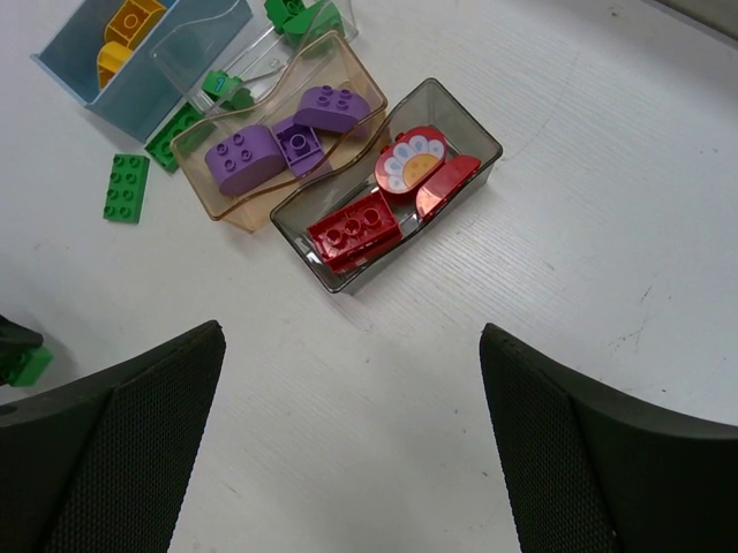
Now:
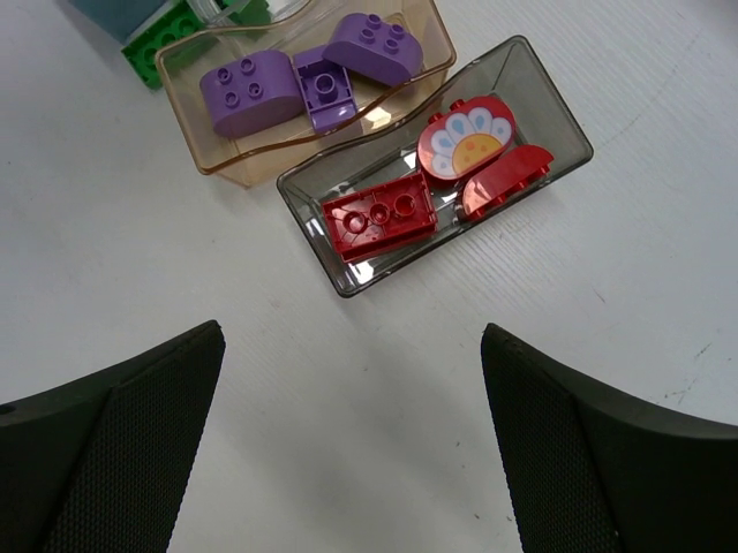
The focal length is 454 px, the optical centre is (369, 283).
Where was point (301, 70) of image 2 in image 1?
[279, 135]
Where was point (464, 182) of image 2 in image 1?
[415, 192]
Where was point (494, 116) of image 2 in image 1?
[428, 140]
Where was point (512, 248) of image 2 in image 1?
[469, 240]
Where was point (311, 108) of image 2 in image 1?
[291, 161]
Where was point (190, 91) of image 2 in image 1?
[199, 166]
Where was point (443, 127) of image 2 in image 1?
[391, 155]
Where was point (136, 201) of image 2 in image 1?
[166, 258]
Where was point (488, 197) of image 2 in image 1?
[436, 200]
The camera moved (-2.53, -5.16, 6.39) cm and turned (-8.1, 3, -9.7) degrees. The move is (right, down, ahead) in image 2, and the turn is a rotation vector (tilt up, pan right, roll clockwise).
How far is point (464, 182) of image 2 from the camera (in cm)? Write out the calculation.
Same point in image 1: (415, 192)
Lens distortion: small
Corrected for the turn = (415, 192) rotated by (8.1, -3, 9.7) degrees = (413, 131)
Disparity in x = 413 - 464 = -51 px
Pixels from centre = 413 - 369 = 44 px
Depth = (focal length * move right - pixels from centre * move ahead) / disparity = (454 * (-2.53) - 44 * 6.39) / (-51) = (-1148.62 - 281.16) / (-51) = -1429.78 / (-51) = 28.0 cm
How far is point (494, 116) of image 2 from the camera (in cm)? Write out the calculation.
Same point in image 1: (428, 140)
Lens distortion: small
Corrected for the turn = (428, 140) rotated by (8.1, -3, 9.7) degrees = (437, 78)
Disparity in x = 437 - 494 = -57 px
Pixels from centre = 437 - 369 = 68 px
Depth = (focal length * move right - pixels from centre * move ahead) / disparity = (454 * (-2.53) - 68 * 6.39) / (-57) = (-1148.62 - 434.52) / (-57) = -1583.14 / (-57) = 27.8 cm
